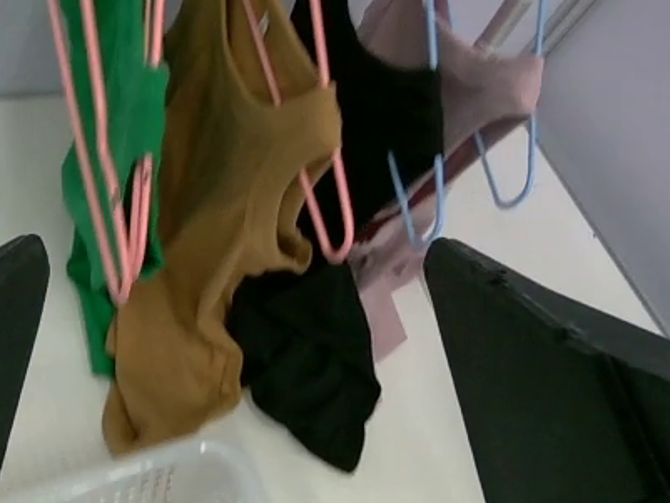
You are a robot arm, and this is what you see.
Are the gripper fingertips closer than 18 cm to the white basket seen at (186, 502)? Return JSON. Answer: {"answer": false}
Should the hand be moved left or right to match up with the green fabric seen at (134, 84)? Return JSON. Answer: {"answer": "left"}
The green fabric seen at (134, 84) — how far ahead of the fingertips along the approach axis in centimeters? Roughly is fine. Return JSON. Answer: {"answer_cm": 18}
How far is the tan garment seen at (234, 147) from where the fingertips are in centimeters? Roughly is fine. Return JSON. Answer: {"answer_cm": 31}
